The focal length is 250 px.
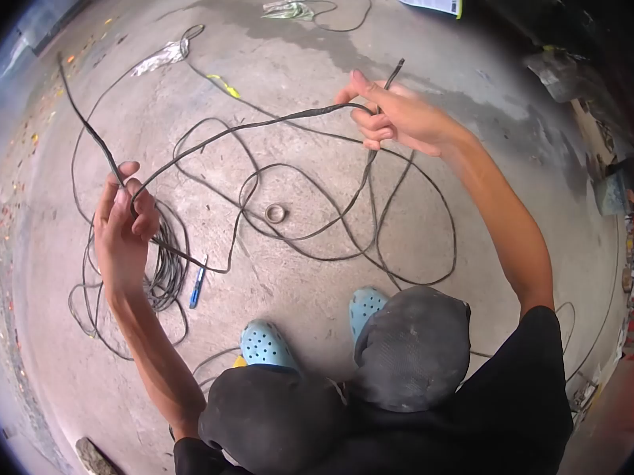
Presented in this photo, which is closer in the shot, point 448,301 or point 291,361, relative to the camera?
point 448,301

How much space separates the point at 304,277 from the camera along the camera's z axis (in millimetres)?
633

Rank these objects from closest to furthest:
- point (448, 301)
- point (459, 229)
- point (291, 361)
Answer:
point (448, 301)
point (291, 361)
point (459, 229)

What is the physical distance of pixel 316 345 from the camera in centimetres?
60.9

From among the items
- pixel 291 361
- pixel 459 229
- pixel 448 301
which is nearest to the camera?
pixel 448 301

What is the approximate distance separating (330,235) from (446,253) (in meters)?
0.363

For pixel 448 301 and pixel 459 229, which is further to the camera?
pixel 459 229

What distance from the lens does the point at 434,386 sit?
0.165 meters

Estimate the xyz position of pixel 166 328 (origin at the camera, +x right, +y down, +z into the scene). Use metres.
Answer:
(-0.433, 0.258, 0.571)

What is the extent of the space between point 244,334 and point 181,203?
0.405m

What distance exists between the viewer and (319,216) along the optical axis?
25.97 inches

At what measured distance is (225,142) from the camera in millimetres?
662

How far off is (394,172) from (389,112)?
1.676ft

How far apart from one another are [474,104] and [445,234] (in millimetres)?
612

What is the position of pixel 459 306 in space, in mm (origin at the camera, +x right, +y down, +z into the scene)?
(139, 67, 203)

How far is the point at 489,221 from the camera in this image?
0.255 metres

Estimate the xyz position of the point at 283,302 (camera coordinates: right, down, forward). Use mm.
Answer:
(-88, 168, 617)

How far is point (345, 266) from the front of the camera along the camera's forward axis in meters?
0.642

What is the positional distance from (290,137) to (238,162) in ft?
0.555

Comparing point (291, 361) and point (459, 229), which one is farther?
point (459, 229)

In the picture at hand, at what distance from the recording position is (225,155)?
0.656m

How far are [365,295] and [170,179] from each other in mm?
651

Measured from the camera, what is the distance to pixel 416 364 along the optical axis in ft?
0.550
